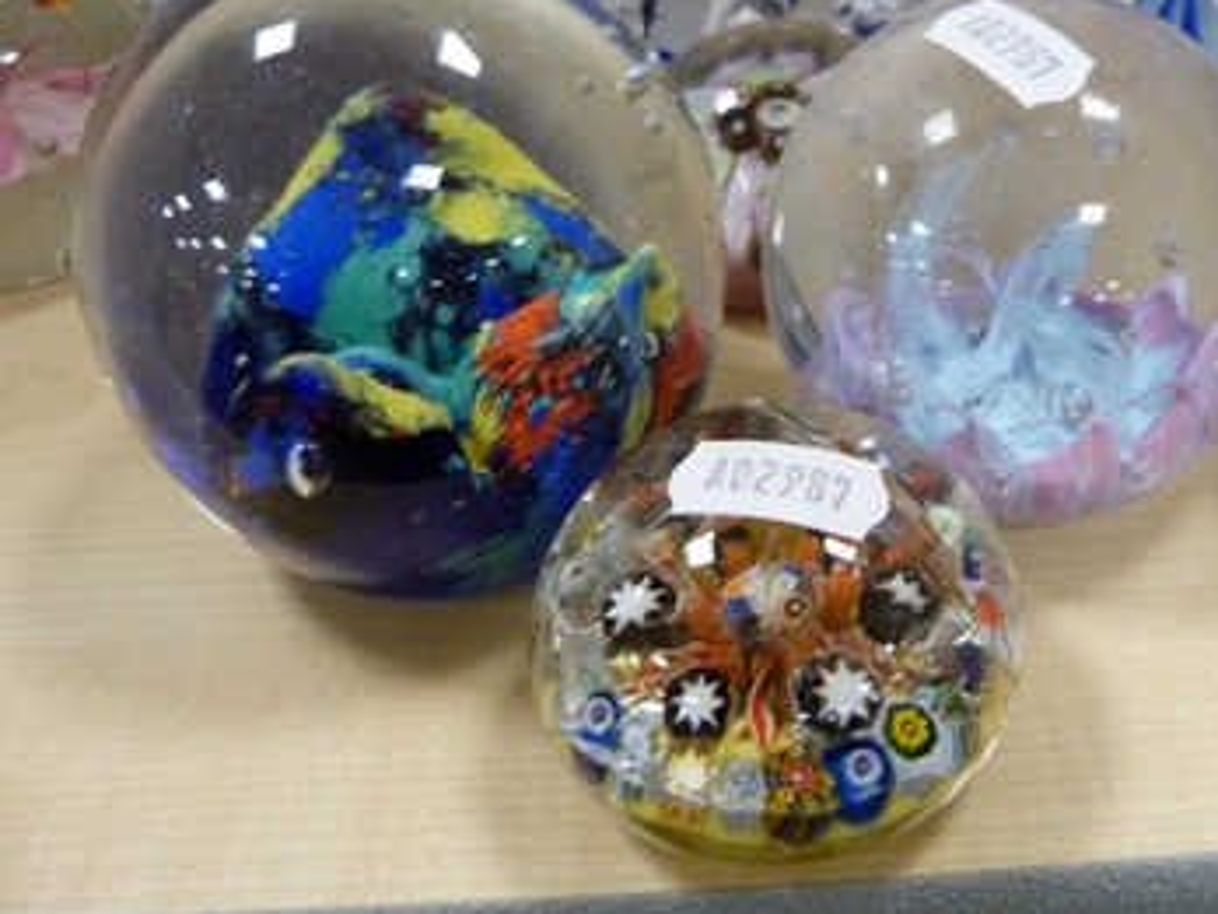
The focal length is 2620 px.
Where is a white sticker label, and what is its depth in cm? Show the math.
Pixel: (782, 485)
Edge pixels: (673, 474), (887, 499)
Span in pixels = √((887 − 673)² + (499 − 474)²) = 215 px
Actual span ≈ 2.8 cm
Distance = focal length × actual span ÷ span in pixels = 2620 × 2.8 ÷ 215 = 34.1 cm
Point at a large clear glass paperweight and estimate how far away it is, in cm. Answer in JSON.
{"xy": [1034, 246], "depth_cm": 37.2}
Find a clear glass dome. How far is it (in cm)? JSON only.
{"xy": [397, 250], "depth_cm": 34.2}
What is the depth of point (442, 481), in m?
0.349
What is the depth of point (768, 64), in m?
0.429
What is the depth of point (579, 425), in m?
0.357
